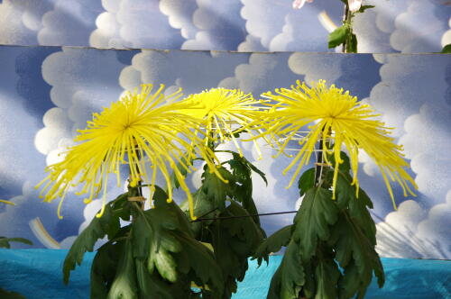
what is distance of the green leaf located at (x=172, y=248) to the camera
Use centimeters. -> around 79.4 centimeters
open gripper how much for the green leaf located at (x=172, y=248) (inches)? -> around 3.1 inches
